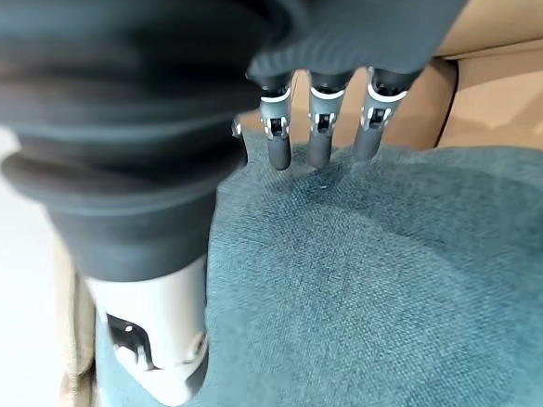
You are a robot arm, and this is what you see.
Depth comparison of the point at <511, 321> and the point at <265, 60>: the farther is the point at <511, 321>.
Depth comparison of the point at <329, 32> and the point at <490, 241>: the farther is the point at <490, 241>.
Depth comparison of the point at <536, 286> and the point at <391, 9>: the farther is the point at <536, 286>.
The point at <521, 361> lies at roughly 13.1 cm from the camera.
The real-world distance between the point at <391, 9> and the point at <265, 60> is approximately 2.8 cm.
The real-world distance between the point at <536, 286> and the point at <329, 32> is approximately 14.8 cm.
